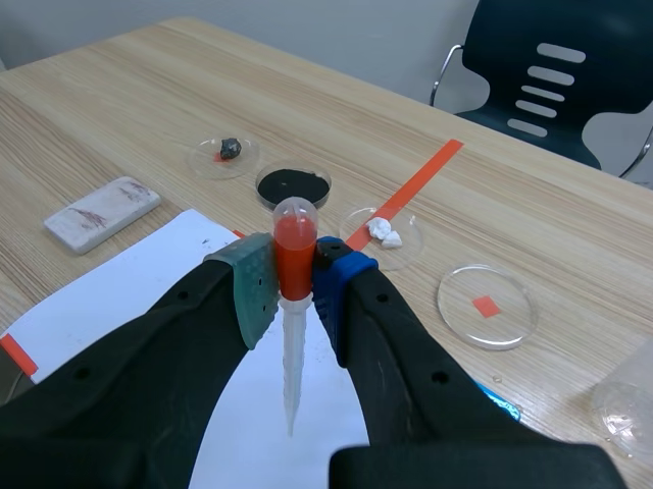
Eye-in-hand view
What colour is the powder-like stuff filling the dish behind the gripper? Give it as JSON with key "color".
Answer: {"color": "black"}
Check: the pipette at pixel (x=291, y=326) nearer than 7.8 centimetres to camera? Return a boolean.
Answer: false
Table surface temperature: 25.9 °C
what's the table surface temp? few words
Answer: 25.9 °C
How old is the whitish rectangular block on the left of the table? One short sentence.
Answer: I can't tell its age from the photo.
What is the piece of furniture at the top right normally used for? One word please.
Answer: Sitting
